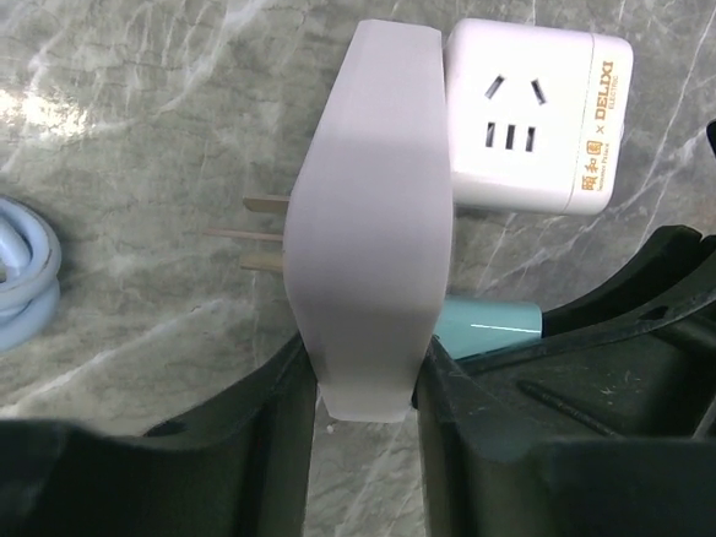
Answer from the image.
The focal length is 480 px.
Q1. How far must the arm move sideways so the gripper is aligned with the white socket adapter near (535, 93)?
A1. Right: 50 mm

Q2. How far forward is the white socket adapter near (535, 93), measured from the fingertips along where the gripper points?
A2. Approx. 59 mm

Q3. How far must the jaws travel forward to reach the level of the teal plug?
A3. Approx. 13 mm

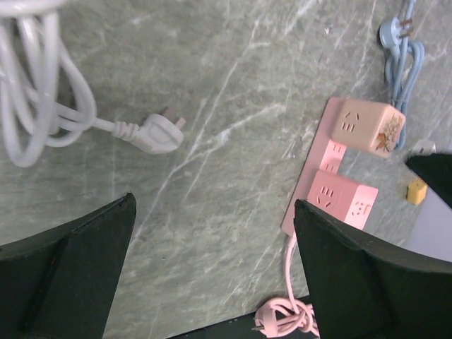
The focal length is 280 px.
Q4. How far must the arm move sideways so the gripper is aligned with the pink plug block near (346, 199)?
A4. Right: 149 mm

Q5. How far forward is the pink plug block near (346, 199), measured from the fingertips along where the gripper points?
A5. Approx. 103 mm

